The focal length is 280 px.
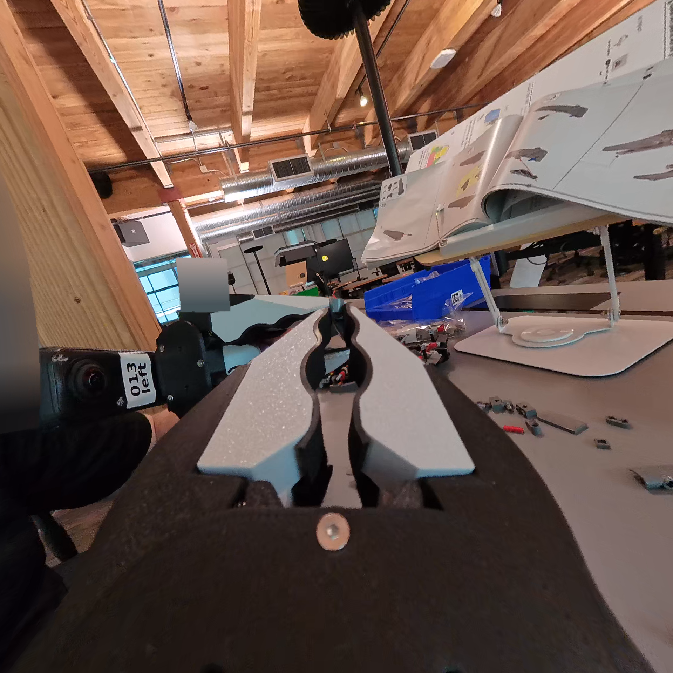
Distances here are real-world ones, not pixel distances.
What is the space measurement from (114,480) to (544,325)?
0.621m

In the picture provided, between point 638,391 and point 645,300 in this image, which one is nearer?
point 638,391

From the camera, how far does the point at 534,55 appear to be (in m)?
4.635

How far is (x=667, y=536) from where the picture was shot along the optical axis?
15.3 cm

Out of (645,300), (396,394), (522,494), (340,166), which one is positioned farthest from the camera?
(340,166)

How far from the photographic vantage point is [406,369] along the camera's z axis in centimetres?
9.2

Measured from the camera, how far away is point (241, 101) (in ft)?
10.606

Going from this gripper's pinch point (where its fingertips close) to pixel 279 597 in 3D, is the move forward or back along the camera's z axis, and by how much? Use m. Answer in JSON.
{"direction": "back", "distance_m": 0.110}

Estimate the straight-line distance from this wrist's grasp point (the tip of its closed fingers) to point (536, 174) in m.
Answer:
0.299

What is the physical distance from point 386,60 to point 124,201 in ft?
14.594

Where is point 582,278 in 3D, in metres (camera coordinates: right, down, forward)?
(2.829, -0.672, 3.253)

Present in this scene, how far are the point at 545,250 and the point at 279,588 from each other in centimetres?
217.9

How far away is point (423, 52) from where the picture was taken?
3708mm

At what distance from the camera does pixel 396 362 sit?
9.5cm

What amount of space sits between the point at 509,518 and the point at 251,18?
139.54 inches

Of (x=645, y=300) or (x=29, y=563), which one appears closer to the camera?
(x=29, y=563)

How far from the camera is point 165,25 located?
2.437m

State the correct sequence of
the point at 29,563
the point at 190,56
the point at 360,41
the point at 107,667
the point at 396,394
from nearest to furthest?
the point at 107,667, the point at 396,394, the point at 29,563, the point at 360,41, the point at 190,56

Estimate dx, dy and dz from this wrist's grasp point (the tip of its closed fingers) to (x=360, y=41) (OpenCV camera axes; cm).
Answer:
(9.2, -109.8, 91.4)

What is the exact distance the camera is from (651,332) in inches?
13.34

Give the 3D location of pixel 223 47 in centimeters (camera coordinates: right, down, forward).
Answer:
(-116.5, -298.5, 292.0)

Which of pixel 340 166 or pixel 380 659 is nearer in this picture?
pixel 380 659

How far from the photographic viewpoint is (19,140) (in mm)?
529

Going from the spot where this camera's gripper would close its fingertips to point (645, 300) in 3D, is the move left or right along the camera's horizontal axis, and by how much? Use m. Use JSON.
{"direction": "right", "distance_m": 0.474}

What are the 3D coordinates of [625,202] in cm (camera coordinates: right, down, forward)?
(25.7, -11.9, 25.2)

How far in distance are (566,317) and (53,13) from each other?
392.2 centimetres

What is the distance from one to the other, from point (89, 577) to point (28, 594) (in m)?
0.329
